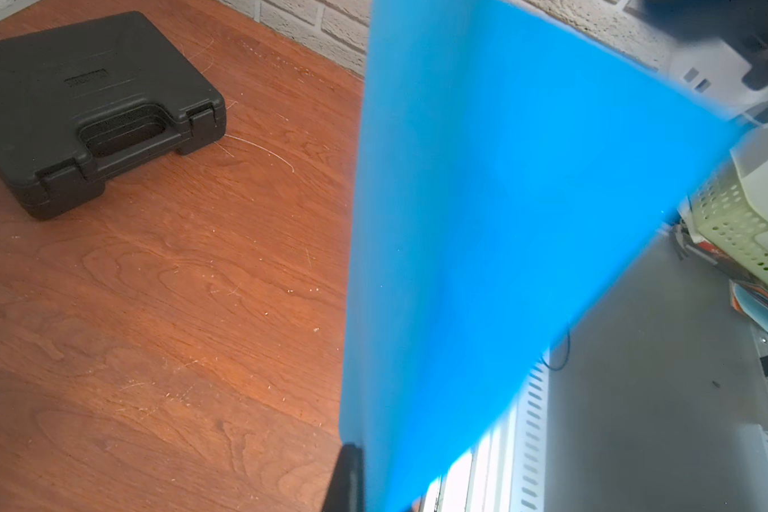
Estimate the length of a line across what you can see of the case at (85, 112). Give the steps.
Physical size: about 19.0 cm
Edges: (47, 30), (116, 177)
Size in pixels = sqrt((116 - 47)^2 + (177 - 30)^2) = 162 px
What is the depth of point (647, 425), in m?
0.497
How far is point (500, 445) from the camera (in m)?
0.425
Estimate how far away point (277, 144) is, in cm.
54.2
